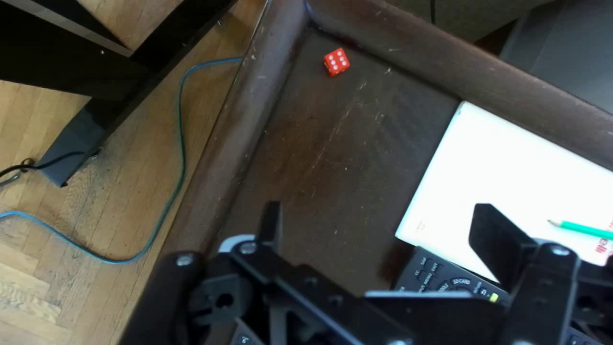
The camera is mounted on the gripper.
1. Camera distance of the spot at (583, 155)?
28.8cm
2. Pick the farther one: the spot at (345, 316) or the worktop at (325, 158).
the worktop at (325, 158)
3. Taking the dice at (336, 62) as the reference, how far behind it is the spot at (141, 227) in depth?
69.0cm
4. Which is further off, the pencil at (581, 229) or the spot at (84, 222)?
the spot at (84, 222)
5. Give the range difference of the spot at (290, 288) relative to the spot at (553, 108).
-17.8cm
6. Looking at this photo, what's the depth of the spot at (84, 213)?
94.5cm
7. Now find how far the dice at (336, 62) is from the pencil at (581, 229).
24.5cm
